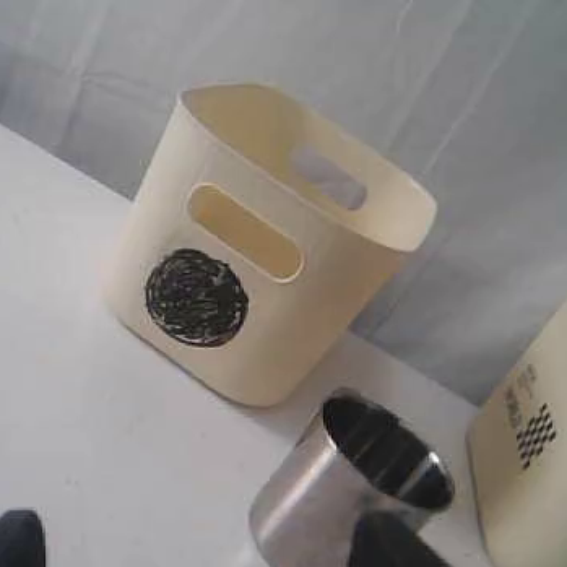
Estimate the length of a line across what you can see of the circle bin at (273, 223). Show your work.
Actual span ≈ 15.6 cm
Opposite edges: (150, 166), (355, 314)
Span in pixels = √((355 − 150)² + (314 − 166)²) = 253 px
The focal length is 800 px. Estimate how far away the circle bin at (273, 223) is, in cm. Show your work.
Depth = focal length × actual span / span in pixels = 800 × 15.6 / 253 = 49.3 cm
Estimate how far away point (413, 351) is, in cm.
80.6
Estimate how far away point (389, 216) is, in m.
0.647
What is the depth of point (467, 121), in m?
0.705
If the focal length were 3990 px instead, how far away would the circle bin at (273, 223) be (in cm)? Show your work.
Depth = focal length × actual span / span in pixels = 3990 × 15.6 / 253 = 246.0 cm
